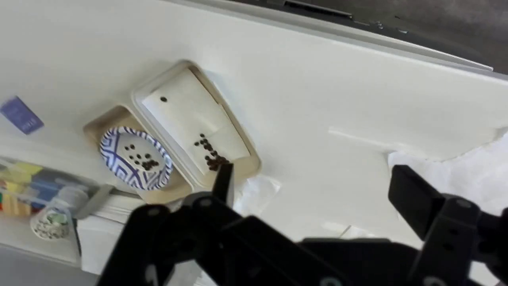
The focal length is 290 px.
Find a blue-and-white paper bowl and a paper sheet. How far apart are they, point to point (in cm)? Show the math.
Blue-and-white paper bowl: at (123, 163), depth ≈ 56.4 cm
Paper sheet: at (187, 105), depth ≈ 52.1 cm
Gap in the image plane ≈ 17.1 cm
Depth gap = 56.4 − 52.1 = 4.3 cm
Total distance = √(gap in the image plane² + depth gap²) = √(17.1² + 4.3²) = 17.6 cm
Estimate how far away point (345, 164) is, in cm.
54.4
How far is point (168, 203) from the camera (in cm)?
61.4
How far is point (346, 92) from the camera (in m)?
0.475
